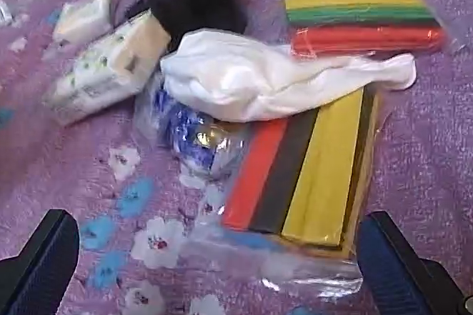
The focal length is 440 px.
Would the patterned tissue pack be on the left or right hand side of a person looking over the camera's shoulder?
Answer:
Left.
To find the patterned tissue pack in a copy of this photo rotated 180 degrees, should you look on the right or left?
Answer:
Right.
